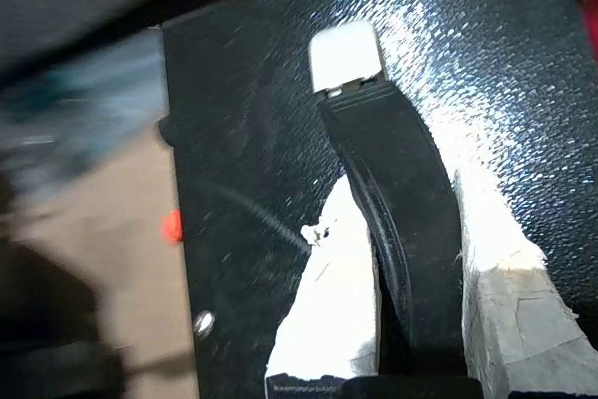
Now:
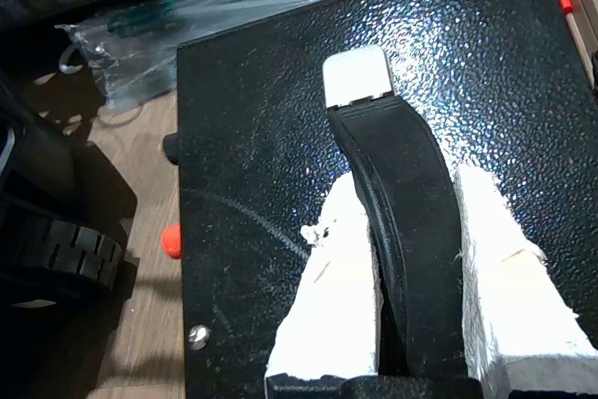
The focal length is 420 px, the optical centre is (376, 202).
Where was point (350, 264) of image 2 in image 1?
on the gripper
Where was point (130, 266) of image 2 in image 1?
[114, 357]
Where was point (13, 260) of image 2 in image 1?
out of view
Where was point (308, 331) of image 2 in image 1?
on the gripper
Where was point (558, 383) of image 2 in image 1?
on the gripper
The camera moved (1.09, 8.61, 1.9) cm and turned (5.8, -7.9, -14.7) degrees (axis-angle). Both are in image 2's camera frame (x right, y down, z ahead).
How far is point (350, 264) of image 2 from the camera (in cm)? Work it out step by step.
In image 1: it moves with the camera, so can't triangulate
Estimated depth ≈ 9.2 cm
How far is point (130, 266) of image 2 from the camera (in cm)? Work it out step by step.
In image 1: (114, 357)
Lens distortion: small
Corrected for the turn = (114, 357) rotated by (-5.8, 7.9, 14.7) degrees = (147, 330)
Disparity in y = 330 - 266 = 64 px
Pixels from centre = 330 - 202 = 128 px
Depth = (focal length × move down - pixels from centre × move ahead) / disparity = (420 × 8.61 - 128 × 1.9) / 64 = (3616.2 - 243.2) / 64 = 3373 / 64 = 52.7 cm
